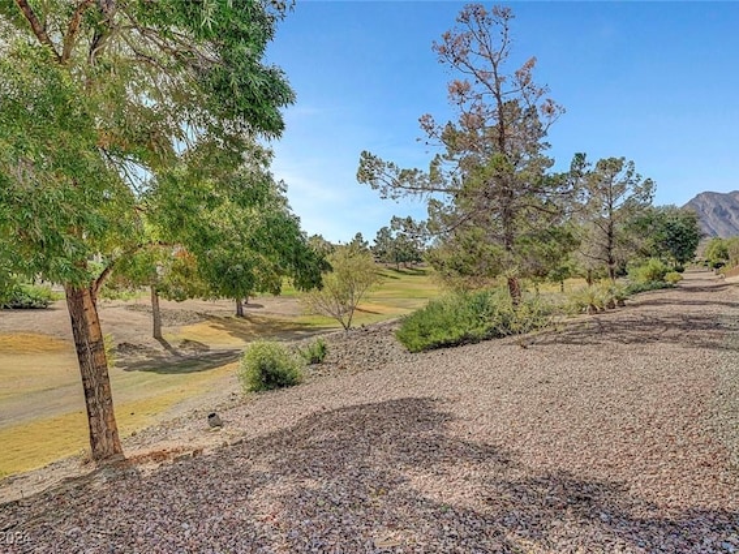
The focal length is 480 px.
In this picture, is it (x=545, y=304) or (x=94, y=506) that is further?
(x=545, y=304)

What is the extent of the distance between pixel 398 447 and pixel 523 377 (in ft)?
14.6

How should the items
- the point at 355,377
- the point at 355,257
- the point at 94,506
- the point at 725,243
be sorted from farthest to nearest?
the point at 725,243 → the point at 355,257 → the point at 355,377 → the point at 94,506

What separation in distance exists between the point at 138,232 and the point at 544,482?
6229 mm

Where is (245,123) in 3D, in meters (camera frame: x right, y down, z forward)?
(-1.67, -2.08, 6.46)

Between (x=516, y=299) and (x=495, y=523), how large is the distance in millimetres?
12496

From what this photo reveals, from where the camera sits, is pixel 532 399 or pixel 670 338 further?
pixel 670 338

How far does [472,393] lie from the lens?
29.5 feet

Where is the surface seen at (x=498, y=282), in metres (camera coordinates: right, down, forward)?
(4.73, 0.19, 17.36)

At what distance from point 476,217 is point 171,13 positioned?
1336 cm

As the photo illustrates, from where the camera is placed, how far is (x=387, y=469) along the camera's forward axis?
17.8 ft

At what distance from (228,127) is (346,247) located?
17796mm

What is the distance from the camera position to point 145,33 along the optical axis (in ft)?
20.3

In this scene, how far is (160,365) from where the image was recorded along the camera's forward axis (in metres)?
21.6

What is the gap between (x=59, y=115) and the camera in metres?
5.14

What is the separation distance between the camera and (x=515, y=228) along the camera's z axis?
16.7 m

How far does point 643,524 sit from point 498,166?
12815mm

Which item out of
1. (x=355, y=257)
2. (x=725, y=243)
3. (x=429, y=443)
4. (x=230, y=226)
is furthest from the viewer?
(x=725, y=243)

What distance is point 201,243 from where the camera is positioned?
7071 millimetres

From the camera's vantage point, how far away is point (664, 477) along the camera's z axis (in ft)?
16.0

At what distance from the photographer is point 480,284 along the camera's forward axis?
1781cm

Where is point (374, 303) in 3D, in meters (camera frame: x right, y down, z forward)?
(0.52, 2.52, 45.84)

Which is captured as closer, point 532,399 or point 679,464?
point 679,464
